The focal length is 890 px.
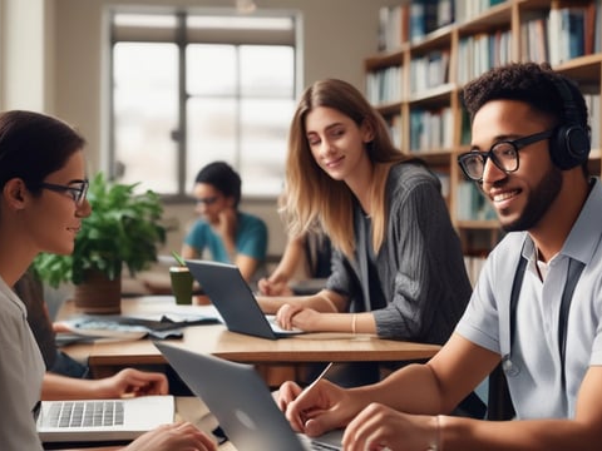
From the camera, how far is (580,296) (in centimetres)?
146

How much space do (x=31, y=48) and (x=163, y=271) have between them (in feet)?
6.30

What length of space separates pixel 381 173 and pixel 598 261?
1.19 metres

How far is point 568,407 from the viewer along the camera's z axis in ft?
4.99

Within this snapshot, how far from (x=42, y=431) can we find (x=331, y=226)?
138cm

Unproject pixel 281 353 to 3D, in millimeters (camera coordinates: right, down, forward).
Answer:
(-48, 316, 2183)

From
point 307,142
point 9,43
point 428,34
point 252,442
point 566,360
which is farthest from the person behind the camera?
point 428,34

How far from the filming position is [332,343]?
2296 millimetres

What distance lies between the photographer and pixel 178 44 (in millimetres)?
6441

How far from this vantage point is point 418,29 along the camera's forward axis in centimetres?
581

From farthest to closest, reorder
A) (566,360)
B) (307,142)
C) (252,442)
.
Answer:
1. (307,142)
2. (566,360)
3. (252,442)

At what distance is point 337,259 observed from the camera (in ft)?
9.36

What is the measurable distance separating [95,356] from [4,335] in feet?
3.36

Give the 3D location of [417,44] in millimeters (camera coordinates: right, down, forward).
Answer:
(740, -1157, 5683)

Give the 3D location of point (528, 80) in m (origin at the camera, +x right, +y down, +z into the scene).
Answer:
(0.37, -0.24, 1.47)

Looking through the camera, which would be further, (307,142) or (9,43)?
(9,43)

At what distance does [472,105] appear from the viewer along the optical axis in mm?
1576

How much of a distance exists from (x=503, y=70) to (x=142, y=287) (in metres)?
3.12

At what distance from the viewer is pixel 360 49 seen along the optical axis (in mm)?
6507

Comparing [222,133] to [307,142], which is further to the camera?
[222,133]

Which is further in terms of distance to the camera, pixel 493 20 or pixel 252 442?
pixel 493 20

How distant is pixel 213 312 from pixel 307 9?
4.02 m

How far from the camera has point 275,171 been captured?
6619 millimetres
